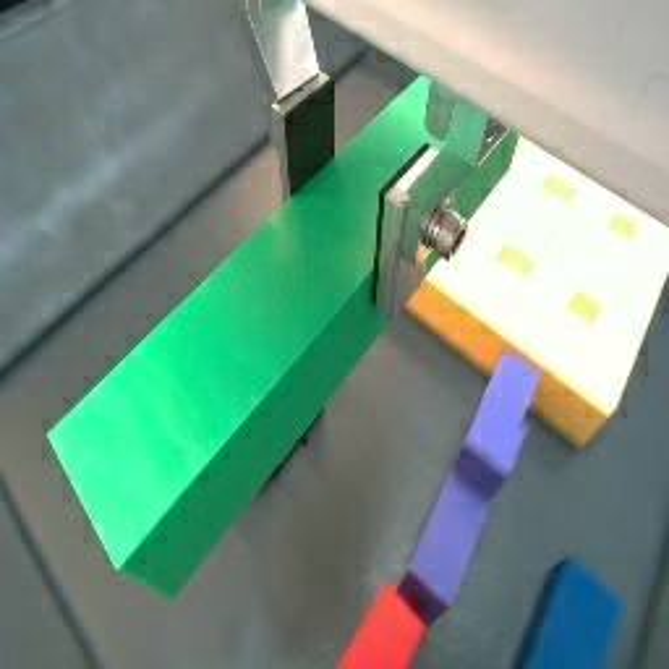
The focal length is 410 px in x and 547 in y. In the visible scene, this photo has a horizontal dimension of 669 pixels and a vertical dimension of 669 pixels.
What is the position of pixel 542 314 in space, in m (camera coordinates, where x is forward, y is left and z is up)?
(0.360, -0.191, 0.013)

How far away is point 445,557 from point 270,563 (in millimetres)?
142

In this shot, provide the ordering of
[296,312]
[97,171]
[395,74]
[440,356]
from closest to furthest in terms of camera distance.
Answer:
[296,312] → [440,356] → [97,171] → [395,74]

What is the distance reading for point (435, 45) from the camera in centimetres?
6.9

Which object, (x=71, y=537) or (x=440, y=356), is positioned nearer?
(x=71, y=537)

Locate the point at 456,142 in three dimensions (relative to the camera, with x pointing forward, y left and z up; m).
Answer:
(0.118, -0.037, 0.042)

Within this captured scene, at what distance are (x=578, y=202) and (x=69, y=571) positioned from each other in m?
0.541

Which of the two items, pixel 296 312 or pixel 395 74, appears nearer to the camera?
pixel 296 312

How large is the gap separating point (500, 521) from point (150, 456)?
1.014ft

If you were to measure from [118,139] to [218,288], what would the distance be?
0.415 m

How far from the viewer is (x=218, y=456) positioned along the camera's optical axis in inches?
4.62

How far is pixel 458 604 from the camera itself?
31.2 cm

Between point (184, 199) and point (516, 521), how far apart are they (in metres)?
0.445

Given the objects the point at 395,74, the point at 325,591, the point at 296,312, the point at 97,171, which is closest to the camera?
the point at 296,312

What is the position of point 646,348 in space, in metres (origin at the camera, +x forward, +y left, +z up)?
(0.404, -0.320, -0.011)

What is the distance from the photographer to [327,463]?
0.363 meters

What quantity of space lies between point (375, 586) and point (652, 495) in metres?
0.244

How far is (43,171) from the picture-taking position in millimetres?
430

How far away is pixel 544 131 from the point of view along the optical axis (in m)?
0.062

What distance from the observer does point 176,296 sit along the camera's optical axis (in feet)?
1.480

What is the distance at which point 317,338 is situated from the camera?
0.135 metres

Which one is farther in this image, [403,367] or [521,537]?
[403,367]

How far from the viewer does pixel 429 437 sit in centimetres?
37.1
